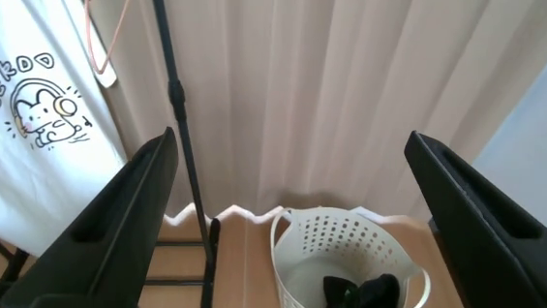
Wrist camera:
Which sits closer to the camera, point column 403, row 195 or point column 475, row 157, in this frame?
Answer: Point column 475, row 157 is closest.
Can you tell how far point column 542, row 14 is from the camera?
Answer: 807 millimeters or so.
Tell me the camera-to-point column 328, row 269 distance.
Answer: Somewhere near 1248 millimeters.
